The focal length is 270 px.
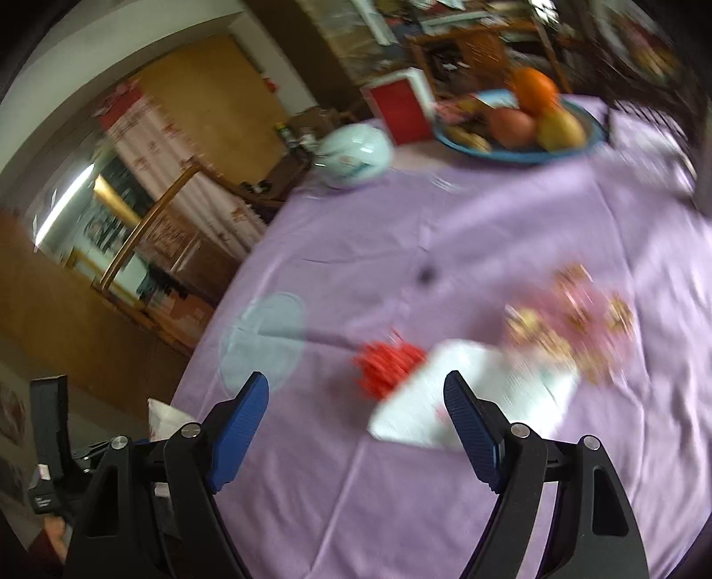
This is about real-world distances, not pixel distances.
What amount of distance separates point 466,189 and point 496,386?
0.853 feet

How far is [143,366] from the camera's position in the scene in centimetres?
125.5

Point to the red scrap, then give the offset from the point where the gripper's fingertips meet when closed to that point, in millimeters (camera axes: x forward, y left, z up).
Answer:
(387, 364), offset (51, -19, -5)

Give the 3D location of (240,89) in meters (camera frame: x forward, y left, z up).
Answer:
(1.550, 0.950, 1.720)

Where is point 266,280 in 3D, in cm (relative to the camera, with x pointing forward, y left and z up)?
(40.2, 13.9, 3.4)

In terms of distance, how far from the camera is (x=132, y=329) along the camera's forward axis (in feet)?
3.952

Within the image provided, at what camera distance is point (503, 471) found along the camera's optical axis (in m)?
0.060

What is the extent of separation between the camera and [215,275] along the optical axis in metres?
0.837

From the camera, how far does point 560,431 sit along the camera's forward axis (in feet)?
0.464

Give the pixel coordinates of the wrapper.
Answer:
(489, 396)

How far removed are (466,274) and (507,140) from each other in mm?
246

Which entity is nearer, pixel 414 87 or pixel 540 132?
pixel 540 132

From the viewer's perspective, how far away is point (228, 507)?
0.213 meters

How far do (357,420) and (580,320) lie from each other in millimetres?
199

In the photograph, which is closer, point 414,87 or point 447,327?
point 447,327

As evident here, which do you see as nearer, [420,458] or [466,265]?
[420,458]

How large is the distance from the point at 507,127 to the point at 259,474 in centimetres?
53.6

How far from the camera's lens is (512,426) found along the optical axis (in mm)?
72

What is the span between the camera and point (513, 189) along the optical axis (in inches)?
10.73
